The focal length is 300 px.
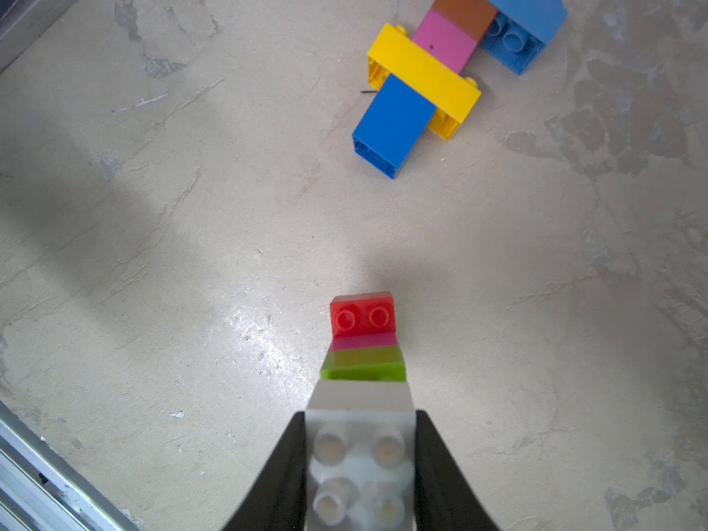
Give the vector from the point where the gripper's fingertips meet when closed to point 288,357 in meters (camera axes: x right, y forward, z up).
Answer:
(-0.048, 0.114, -0.010)

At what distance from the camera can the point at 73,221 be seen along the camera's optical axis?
211 millimetres

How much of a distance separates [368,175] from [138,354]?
0.651 feet

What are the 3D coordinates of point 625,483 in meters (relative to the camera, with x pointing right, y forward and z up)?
(0.189, 0.204, -0.142)

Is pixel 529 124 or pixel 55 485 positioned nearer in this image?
pixel 529 124

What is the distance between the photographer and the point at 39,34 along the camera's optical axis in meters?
0.20

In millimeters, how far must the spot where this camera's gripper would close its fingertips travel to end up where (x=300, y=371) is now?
123

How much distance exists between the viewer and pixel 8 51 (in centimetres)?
20.0

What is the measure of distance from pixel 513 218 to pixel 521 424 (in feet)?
0.43

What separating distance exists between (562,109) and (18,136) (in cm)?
36.6

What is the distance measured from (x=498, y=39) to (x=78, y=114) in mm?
279

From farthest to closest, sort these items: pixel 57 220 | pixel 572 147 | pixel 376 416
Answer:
pixel 57 220, pixel 572 147, pixel 376 416

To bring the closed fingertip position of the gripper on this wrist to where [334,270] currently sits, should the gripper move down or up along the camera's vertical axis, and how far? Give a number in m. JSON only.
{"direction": "up", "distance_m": 0.047}

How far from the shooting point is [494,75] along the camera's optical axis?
19.1cm

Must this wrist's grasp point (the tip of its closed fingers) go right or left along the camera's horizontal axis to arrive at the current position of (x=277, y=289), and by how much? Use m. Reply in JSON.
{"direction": "left", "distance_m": 0.056}

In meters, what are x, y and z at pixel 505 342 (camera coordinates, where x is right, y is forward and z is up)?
(0.104, 0.202, -0.049)

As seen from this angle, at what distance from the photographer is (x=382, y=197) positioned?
20.0 centimetres

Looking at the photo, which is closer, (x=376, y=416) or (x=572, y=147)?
(x=376, y=416)

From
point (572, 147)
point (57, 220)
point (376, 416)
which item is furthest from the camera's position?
point (57, 220)

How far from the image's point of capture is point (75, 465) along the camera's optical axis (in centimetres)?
22.2

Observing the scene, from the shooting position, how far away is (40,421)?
0.726ft

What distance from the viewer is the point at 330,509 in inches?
3.09

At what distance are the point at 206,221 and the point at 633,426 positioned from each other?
321mm

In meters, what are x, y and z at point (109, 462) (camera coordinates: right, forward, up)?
(-0.176, 0.221, -0.132)

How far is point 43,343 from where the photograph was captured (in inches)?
8.57

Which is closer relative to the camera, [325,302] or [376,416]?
[376,416]

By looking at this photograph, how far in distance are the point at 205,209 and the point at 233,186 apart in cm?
2.4
